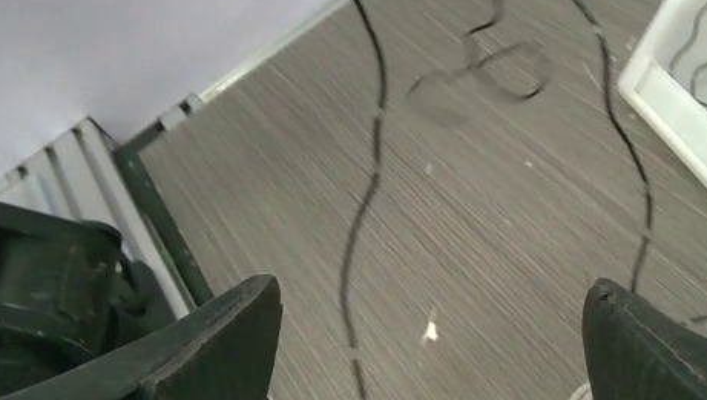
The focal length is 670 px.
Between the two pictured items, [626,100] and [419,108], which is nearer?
[626,100]

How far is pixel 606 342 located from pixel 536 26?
41.2cm

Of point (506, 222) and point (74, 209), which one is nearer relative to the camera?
point (506, 222)

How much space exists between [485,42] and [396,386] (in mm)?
273

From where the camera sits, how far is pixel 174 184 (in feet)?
1.82

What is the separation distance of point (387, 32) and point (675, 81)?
264 millimetres

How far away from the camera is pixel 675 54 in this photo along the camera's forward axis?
36.9 centimetres

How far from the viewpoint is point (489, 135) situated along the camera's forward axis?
0.45 m

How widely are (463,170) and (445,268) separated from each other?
2.93 inches

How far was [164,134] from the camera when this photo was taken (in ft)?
2.12

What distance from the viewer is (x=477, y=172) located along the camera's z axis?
1.426 feet

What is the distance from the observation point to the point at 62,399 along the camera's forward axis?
84 mm

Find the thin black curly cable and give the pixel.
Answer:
(367, 189)

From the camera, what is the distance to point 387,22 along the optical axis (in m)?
0.57

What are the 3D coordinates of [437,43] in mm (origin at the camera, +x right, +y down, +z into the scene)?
(69, -124, 525)

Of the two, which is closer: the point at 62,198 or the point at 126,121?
the point at 62,198

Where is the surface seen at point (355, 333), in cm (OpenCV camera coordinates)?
(0.2, 8.0, 40.2)

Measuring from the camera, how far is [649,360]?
97 mm
